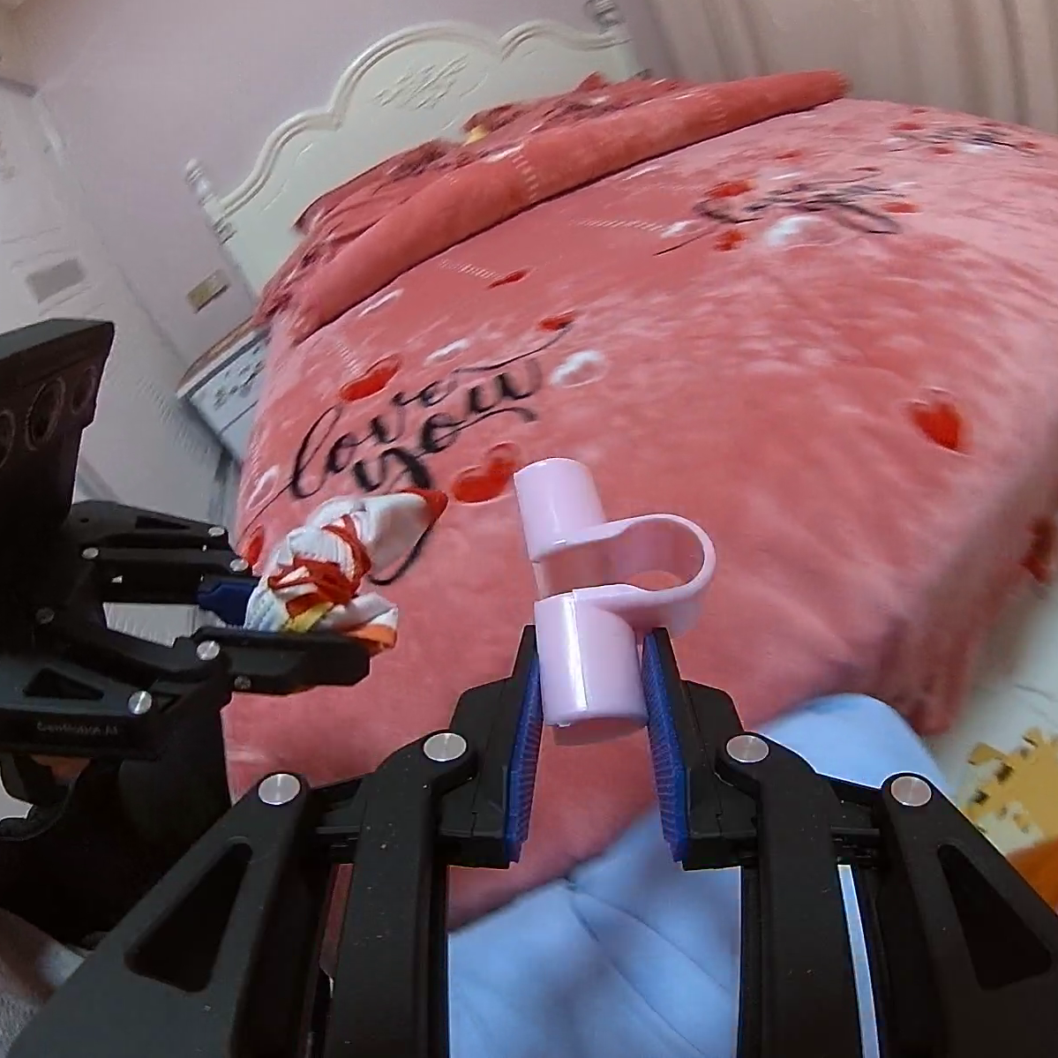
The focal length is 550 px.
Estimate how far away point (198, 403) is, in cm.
151.8
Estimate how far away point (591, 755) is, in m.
0.232
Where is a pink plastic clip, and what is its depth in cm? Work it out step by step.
Location: (596, 618)
Edge pixels: (534, 605), (709, 583)
Size in pixels = sqrt((709 - 534)^2 + (605 - 583)^2) = 176 px
Physical size ≈ 3.9 cm
Depth = focal length * physical size / size in pixels = 550 * 3.9 / 176 = 12.2 cm
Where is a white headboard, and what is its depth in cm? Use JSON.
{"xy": [423, 79], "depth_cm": 155.0}
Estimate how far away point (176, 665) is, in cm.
10.9
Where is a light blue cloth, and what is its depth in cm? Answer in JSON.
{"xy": [620, 960], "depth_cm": 14.1}
